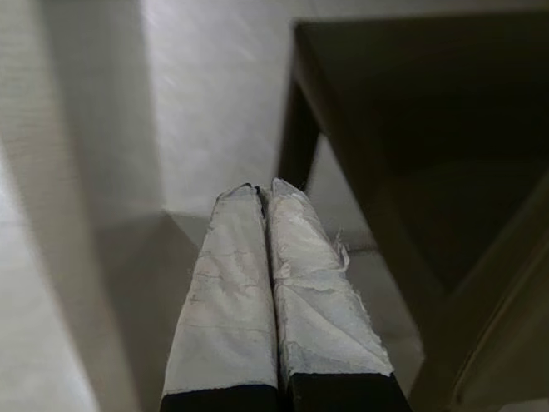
The point at [477, 359] closer than 20 cm to the lens?
no
How far away does the point at [178, 204] sit from the point where this was shot?
112.9 cm
Compare the depth of the point at [28, 70] and the point at [191, 118]; which is closer to the camera?
the point at [28, 70]
I'd like to know the distance between the point at [28, 70] and the point at [477, 359].
26.4 cm
How far from the camera would you say the point at [269, 60] is?
159.5 cm
Is the point at [451, 34] more in the foreground than the point at [68, 213]?
no
How far would I have to move to get from the point at [191, 118] to the point at [451, 34] in a straight line?
88.7 cm
